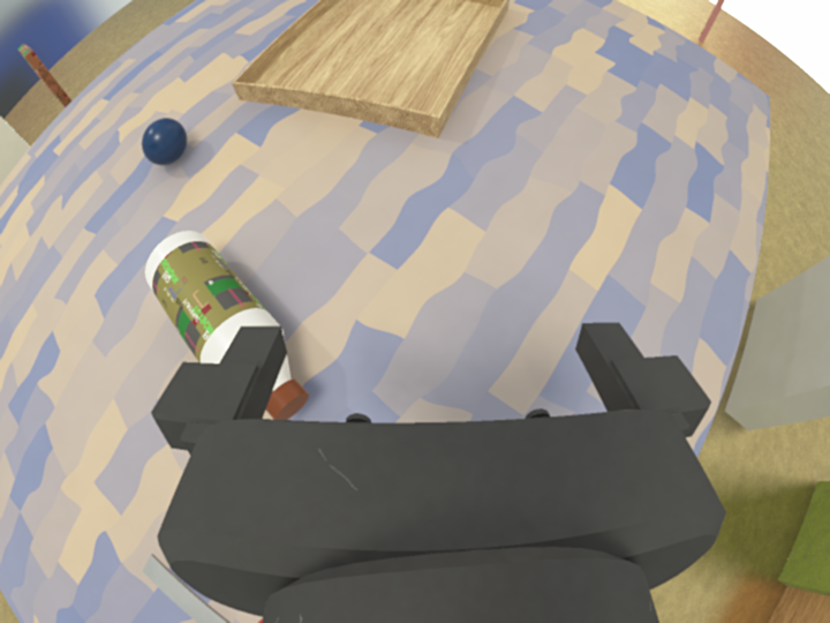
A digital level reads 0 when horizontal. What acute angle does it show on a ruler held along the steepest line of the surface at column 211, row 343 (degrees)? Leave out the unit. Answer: 17
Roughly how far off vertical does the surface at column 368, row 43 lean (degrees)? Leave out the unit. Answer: 90
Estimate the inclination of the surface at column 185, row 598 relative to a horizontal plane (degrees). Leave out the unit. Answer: 1
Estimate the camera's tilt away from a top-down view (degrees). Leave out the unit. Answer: 19
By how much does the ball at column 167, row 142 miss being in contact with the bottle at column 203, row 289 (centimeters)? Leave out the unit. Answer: 14
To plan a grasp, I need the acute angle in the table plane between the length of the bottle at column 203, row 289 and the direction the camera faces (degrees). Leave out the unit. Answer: 42
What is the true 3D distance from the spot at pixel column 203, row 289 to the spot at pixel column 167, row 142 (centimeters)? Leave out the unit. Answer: 22
